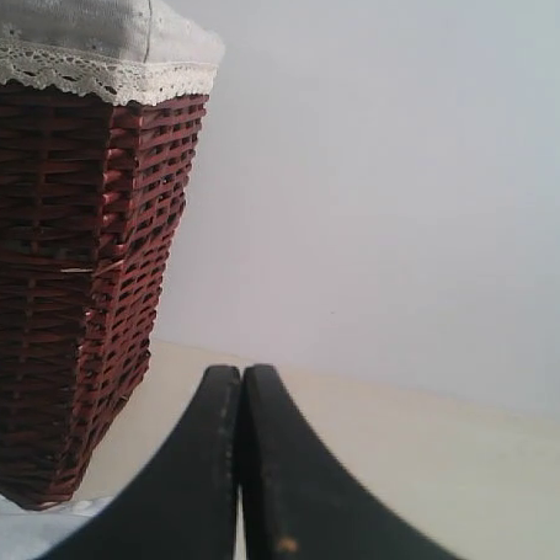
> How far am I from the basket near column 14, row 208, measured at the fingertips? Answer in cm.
29.8 centimeters
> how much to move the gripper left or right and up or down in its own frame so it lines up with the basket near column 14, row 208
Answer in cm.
left 13.5 centimeters, down 4.2 centimeters
